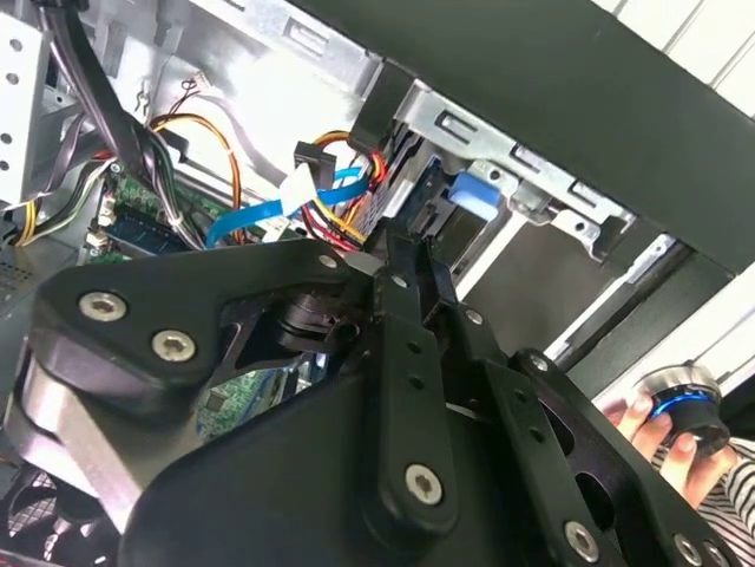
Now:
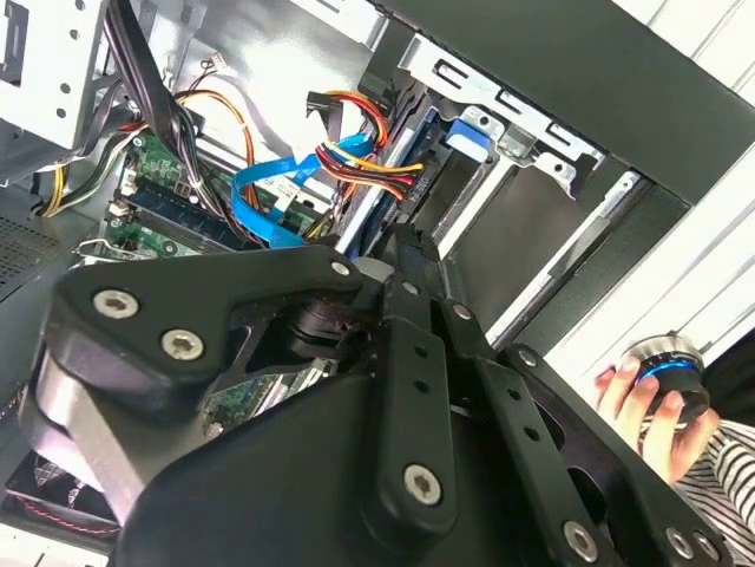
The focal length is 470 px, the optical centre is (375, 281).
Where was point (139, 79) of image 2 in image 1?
[101, 119]
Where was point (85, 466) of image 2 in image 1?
on the gripper
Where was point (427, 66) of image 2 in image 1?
[428, 118]
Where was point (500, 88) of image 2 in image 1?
[515, 143]
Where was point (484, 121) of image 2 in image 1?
[494, 175]
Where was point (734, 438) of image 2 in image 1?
[746, 456]
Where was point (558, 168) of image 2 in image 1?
[580, 226]
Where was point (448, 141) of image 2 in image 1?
[451, 197]
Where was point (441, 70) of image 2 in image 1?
[445, 122]
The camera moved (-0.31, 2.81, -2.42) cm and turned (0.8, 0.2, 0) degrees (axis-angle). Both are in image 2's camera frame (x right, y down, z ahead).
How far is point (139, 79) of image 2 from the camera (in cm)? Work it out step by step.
In image 1: (101, 119)
Lens distortion: small
Without the rotation = (101, 119) rotated by (-0.8, -0.2, 0) degrees = (100, 126)
Parallax in y = 126 - 79 = 47 px
Pixels from centre = 126 - 281 = -155 px
Depth = (focal length × move down - pixels from centre × move ahead) / parallax = (470 × 2.81 - (-155) × (-2.42)) / 47 = (1320.7 - 375.1) / 47 = 945.6 / 47 = 20.1 cm
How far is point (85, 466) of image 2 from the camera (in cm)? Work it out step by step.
In image 1: it moves with the camera, so can't triangulate
Estimated depth ≈ 7.2 cm
